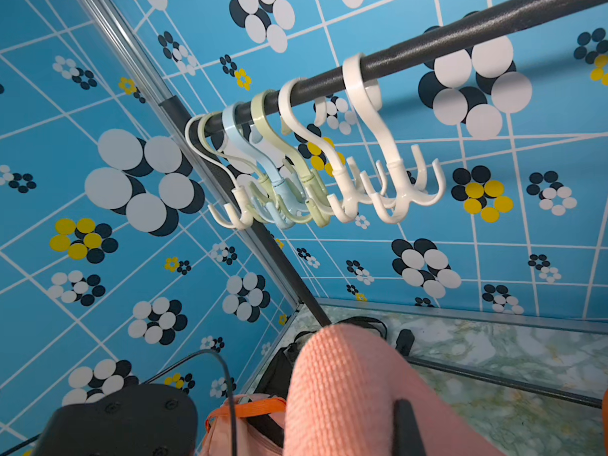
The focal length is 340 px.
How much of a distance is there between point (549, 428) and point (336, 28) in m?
0.68

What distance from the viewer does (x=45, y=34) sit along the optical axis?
0.70m

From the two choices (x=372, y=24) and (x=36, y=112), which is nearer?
(x=372, y=24)

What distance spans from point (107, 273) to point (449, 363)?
0.71m

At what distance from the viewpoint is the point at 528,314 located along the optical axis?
630mm

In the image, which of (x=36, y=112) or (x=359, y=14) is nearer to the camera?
(x=359, y=14)

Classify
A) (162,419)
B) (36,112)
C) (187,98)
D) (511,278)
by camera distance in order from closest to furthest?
(162,419) < (511,278) < (36,112) < (187,98)

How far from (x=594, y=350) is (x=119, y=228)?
94.1 cm

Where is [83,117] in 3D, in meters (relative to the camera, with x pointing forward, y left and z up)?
(0.740, 0.405, 0.196)

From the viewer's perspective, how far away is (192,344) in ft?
2.87

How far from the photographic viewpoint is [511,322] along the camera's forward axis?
623mm

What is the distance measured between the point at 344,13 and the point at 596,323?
26.77 inches

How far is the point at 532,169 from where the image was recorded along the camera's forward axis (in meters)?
0.47

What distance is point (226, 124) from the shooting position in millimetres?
340

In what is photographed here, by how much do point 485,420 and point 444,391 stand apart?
8.7cm

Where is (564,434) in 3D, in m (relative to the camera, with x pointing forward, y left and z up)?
(0.445, -0.400, -0.301)

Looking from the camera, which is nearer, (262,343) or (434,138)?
(434,138)

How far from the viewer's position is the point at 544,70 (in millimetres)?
387

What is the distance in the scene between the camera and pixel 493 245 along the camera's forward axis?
58.6cm

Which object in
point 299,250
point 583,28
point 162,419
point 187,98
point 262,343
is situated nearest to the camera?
point 162,419

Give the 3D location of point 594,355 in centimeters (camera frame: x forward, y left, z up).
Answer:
(49.5, -50.6, -21.1)

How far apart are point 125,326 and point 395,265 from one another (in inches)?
23.05

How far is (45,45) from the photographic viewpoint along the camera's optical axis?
0.70 meters
